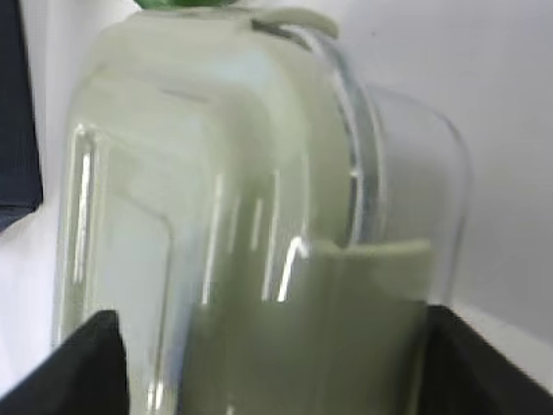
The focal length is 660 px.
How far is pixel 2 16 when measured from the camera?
380 mm

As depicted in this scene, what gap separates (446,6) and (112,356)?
0.104 metres

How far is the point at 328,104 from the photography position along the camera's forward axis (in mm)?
108

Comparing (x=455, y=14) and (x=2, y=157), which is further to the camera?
(x=2, y=157)

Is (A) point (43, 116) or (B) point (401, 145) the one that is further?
(A) point (43, 116)

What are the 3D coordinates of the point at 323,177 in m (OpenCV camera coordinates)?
(0.007, -0.005, 0.103)

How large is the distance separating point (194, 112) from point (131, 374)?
0.194 ft

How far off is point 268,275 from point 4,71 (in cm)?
31.6

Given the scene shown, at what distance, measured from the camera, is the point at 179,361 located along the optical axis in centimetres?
11.9

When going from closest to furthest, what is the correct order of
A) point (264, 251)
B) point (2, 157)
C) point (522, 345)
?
point (264, 251)
point (522, 345)
point (2, 157)

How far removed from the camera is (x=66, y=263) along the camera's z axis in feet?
0.541

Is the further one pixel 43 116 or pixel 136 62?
pixel 43 116

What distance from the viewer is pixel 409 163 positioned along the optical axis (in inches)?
6.09

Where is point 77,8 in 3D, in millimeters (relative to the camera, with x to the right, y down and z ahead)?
(-96, -96, 322)

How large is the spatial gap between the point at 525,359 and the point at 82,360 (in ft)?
0.290

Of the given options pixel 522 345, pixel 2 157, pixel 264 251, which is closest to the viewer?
pixel 264 251

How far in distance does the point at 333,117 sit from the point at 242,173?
0.057ft

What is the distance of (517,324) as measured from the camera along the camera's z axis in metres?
0.136

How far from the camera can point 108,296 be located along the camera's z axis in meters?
0.148

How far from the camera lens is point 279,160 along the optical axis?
10.6 cm

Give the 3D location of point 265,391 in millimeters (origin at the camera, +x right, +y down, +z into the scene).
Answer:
(-2, 31, 110)

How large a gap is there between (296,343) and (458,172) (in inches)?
2.50

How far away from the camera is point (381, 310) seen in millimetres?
107
